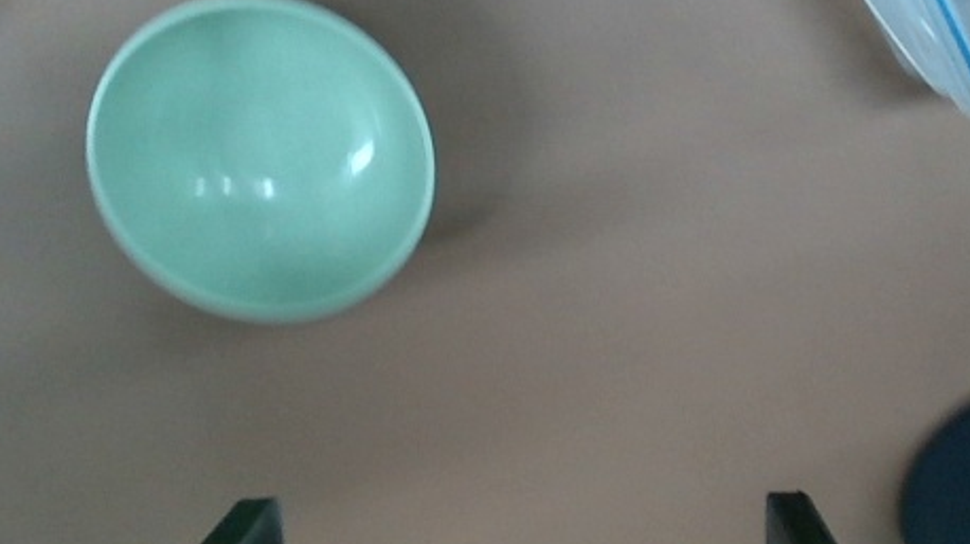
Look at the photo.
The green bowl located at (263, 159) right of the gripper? nope
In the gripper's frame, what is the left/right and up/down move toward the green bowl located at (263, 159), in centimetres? left: 13.3; up: 5.6
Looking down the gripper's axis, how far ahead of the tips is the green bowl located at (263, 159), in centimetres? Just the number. 22.0
